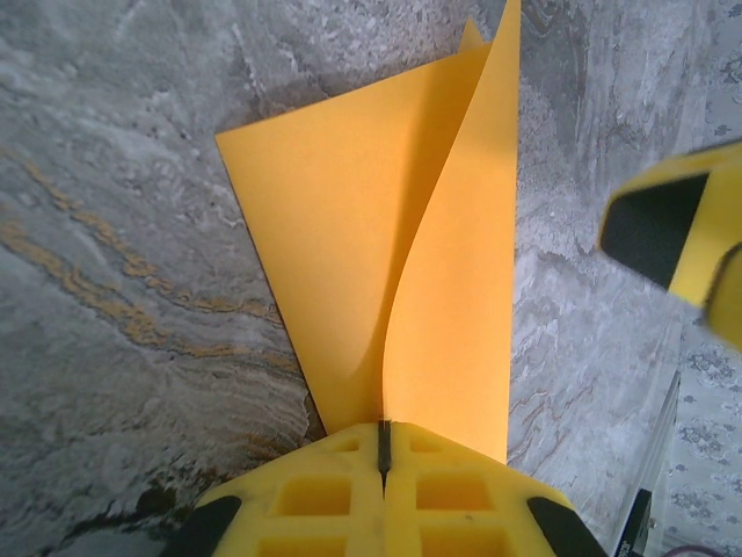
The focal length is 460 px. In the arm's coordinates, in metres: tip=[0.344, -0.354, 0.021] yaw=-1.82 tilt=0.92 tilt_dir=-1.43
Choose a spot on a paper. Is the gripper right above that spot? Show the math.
Paper: at (383, 257)
Spot straight below the gripper: (360, 440)
Gap right in the picture ~ 0.002 m
Gap up in the picture ~ 0.039 m
Picture right, in the arm's axes = (cos(yaw), sin(yaw)) = (cos(-1.82), sin(-1.82)) = (-0.247, -0.969)
Picture up, in the arm's axes = (-sin(yaw), cos(yaw)) = (0.969, -0.247)
Move = gap right * picture right + gap up * picture up = 0.002 * (-0.247, -0.969) + 0.039 * (0.969, -0.247) = (0.037, -0.012) m
Goal = tip + move = (0.344, -0.354) + (0.037, -0.012) = (0.381, -0.366) m
Distance to move = sqrt(0.037**2 + (-0.012)**2) = 0.039 m
Lined up (within 0.02 m)? 0.039 >= 0.02, so no
